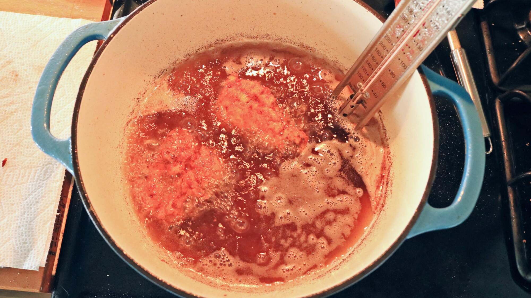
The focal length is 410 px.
Q1. To pick up the battered chicken piece at (174, 176), how wide is it across, in cm?
A1. 7.3

Q2. Determine the distance from the pot handle at (471, 159) to the battered chicken piece at (174, 176). Measure in cm.
A2. 24.0

Q3. Which one is closer to the lens, the pot handle at (471, 159) or the battered chicken piece at (174, 176), in this image?
A3. pot handle

